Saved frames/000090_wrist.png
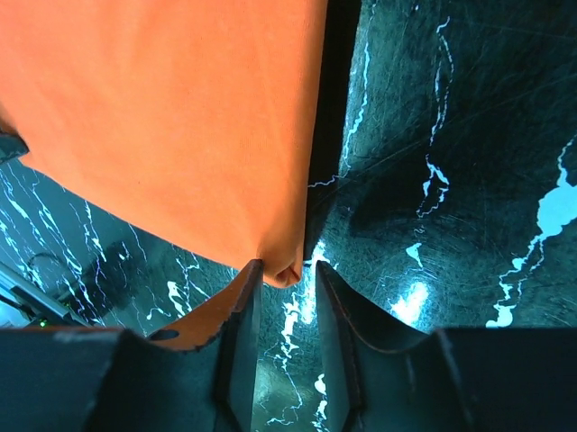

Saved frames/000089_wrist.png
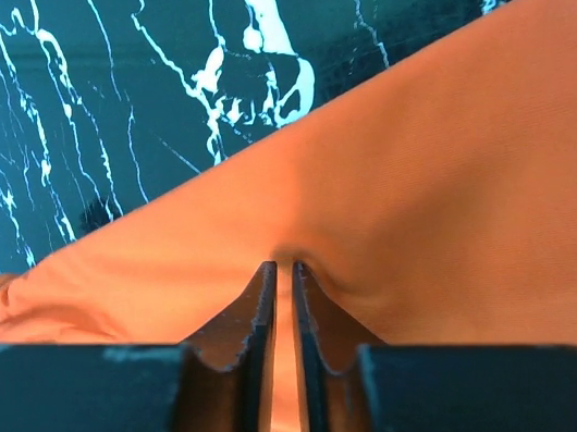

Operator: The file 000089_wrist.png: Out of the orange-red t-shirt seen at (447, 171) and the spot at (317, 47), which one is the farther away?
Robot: the spot at (317, 47)
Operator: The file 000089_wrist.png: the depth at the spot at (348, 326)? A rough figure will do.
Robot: 0.09m
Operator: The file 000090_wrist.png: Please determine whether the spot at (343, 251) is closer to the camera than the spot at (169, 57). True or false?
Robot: false
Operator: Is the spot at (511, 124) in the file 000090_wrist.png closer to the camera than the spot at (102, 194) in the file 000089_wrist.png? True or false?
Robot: true
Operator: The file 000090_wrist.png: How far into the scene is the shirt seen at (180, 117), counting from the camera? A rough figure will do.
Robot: 0.14m
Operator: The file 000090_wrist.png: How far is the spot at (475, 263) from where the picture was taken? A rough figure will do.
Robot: 0.13m
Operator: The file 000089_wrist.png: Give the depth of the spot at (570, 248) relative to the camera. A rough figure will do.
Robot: 0.09m
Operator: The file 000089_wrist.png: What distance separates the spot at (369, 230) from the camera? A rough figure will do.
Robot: 0.12m
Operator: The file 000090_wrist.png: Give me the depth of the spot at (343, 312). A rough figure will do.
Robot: 0.09m
